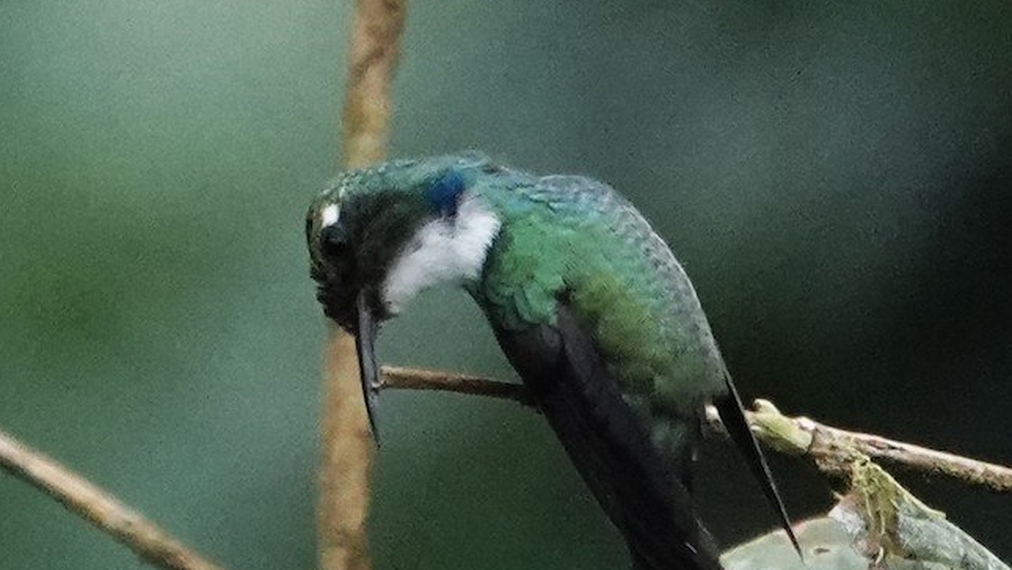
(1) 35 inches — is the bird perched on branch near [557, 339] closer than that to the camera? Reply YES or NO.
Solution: YES
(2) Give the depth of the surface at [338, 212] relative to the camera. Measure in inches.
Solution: about 16.5 inches
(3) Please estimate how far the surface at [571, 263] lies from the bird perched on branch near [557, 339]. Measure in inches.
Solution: about 0.5 inches
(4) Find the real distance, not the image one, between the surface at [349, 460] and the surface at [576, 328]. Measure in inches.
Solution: about 2.4 inches
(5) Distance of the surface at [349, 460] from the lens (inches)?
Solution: about 17.7 inches
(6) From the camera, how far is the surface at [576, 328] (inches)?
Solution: about 15.8 inches
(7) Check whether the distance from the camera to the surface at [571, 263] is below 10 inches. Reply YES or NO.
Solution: NO
